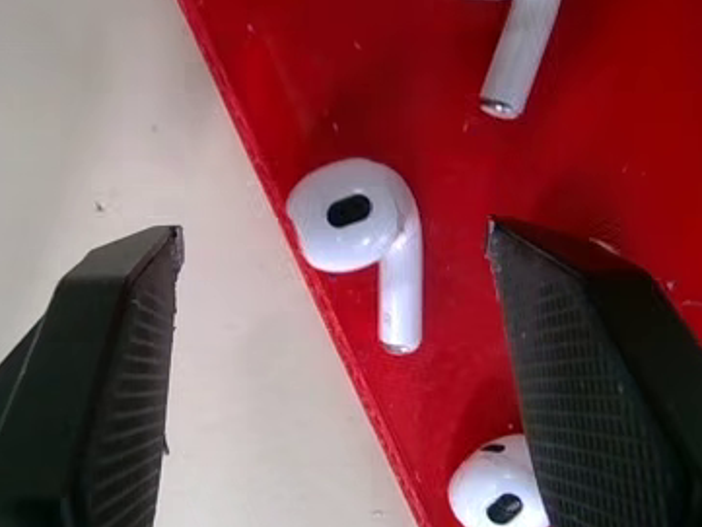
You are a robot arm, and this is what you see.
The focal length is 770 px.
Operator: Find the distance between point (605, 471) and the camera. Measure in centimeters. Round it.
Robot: approx. 7cm
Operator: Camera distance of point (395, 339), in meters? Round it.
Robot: approx. 0.12m
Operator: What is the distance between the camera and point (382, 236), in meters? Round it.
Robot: approx. 0.11m
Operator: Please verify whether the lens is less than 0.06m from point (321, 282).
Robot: no
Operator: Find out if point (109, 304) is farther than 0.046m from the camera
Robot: yes
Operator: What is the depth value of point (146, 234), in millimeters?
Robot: approx. 101mm
